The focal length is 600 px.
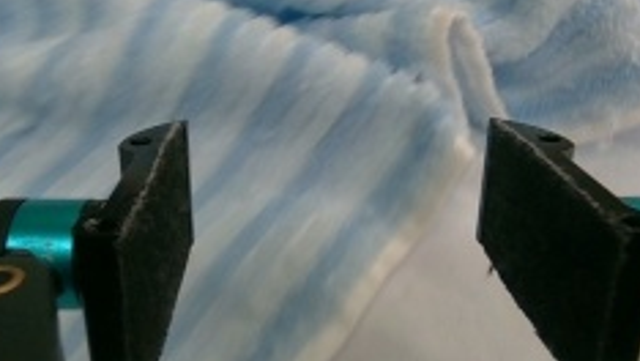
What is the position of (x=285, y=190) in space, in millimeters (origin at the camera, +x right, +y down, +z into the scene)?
(-9, 2, 149)

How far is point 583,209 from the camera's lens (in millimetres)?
74

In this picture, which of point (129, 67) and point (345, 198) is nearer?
point (345, 198)

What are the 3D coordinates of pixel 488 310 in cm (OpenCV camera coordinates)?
(3.9, 3.0, 14.4)

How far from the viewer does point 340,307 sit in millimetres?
141

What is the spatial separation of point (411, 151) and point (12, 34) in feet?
0.414

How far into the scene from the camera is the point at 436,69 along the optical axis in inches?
6.01

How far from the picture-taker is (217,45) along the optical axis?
0.165 meters

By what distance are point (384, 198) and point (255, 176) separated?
33mm

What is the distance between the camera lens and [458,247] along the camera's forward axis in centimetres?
15.0

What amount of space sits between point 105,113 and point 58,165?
1.9cm

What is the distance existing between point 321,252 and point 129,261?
0.075 m

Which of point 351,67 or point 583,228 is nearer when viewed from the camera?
point 583,228

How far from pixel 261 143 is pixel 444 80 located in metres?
0.050

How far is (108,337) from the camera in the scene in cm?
6.8

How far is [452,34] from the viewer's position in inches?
6.02

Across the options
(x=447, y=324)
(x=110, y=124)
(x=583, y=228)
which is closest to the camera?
(x=583, y=228)

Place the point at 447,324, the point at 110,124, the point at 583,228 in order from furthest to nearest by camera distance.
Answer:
the point at 110,124 > the point at 447,324 > the point at 583,228

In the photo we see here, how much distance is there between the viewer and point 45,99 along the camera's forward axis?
163mm

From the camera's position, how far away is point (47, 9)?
176 millimetres

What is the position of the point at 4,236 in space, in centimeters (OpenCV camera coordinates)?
(-4.0, 0.7, 7.2)

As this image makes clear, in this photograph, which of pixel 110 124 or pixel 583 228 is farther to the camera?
pixel 110 124

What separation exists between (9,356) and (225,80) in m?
0.118
